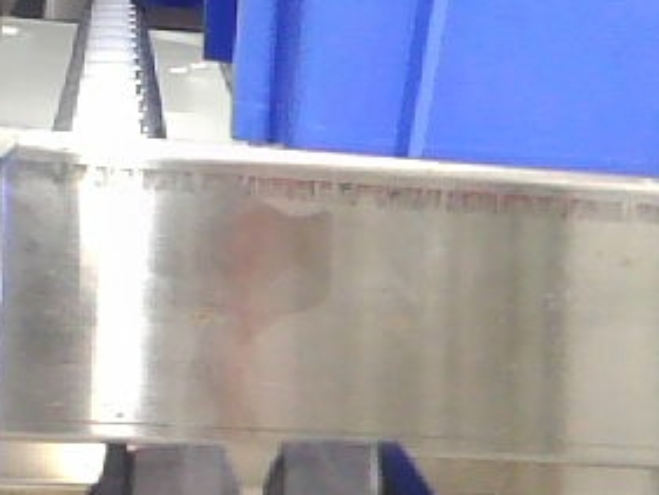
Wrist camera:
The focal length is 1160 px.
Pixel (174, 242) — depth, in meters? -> I'd estimate 0.236 m.
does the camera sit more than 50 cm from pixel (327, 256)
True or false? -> False.
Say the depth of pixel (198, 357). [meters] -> 0.242 m.
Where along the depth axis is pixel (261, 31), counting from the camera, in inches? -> 9.9 in from the camera.
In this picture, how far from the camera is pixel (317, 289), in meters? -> Somewhere near 0.246 m.
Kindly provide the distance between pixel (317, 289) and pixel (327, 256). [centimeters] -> Around 0.7 cm.
